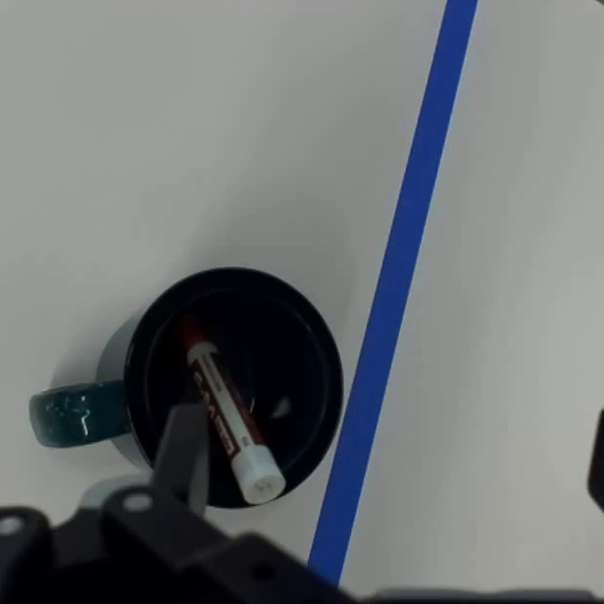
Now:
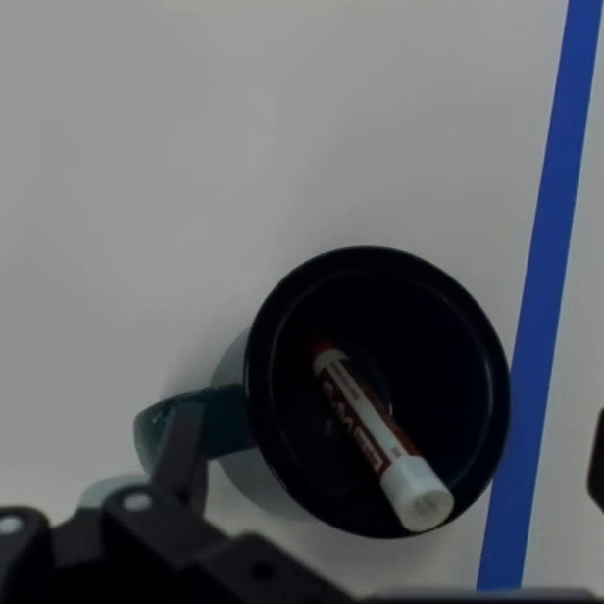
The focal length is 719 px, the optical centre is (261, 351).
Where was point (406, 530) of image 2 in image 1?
[246, 503]
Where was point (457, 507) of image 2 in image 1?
[287, 487]
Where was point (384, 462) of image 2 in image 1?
[235, 448]
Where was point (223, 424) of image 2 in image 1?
[106, 414]
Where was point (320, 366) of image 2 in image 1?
[193, 357]
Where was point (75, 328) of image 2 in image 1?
out of view
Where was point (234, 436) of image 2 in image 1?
[116, 424]
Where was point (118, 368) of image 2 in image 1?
[18, 347]
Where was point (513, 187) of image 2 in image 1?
[376, 195]
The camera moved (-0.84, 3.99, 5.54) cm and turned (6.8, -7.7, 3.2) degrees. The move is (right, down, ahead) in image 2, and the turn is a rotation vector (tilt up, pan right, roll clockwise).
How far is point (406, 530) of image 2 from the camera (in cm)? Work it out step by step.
Same point in image 1: (246, 503)
Lens distortion: small
With the camera's turn undone = (246, 503) rotated by (-6.8, 7.7, -3.2) degrees = (356, 594)
Shift in y = 594 - 530 = 64 px
Pixels from centre = 594 - 351 = 243 px
Depth = (focal length × move down - pixels from centre × move ahead) / shift = (719 × 3.99 - 243 × 5.54) / 64 = (2868.81 - 1346.22) / 64 = 1522.59 / 64 = 23.8 cm
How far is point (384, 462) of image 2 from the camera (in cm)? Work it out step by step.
Same point in image 1: (235, 448)
Lens distortion: small
With the camera's turn undone = (235, 448) rotated by (-6.8, 7.7, -3.2) degrees = (341, 536)
Shift in y = 536 - 462 = 74 px
Pixels from centre = 536 - 351 = 185 px
Depth = (focal length × move down - pixels from centre × move ahead) / shift = (719 × 3.99 - 185 × 5.54) / 74 = (2868.81 - 1024.9) / 74 = 1843.91 / 74 = 24.9 cm
